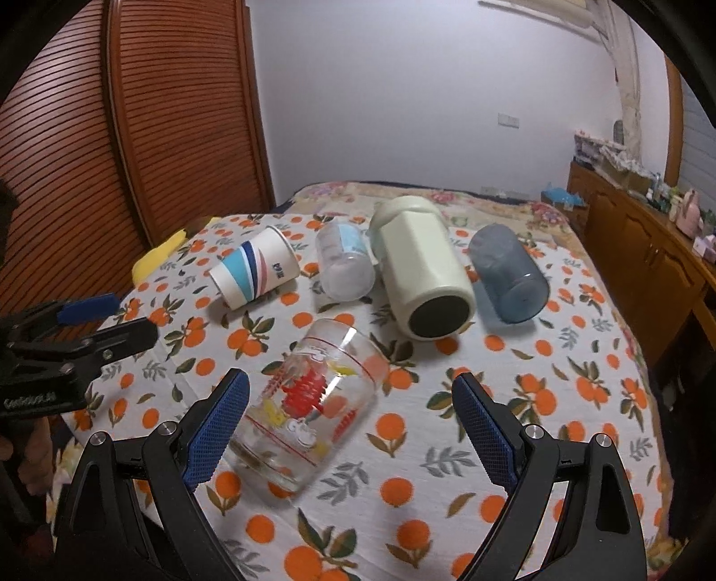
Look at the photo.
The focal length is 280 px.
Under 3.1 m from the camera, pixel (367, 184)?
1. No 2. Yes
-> 2
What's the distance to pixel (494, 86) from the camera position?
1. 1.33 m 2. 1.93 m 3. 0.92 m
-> 1
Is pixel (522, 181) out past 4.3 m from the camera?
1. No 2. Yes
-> 1
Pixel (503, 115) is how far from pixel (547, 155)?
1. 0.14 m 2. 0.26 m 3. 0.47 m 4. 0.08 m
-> 3
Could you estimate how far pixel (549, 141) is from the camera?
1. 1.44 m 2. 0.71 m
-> 1
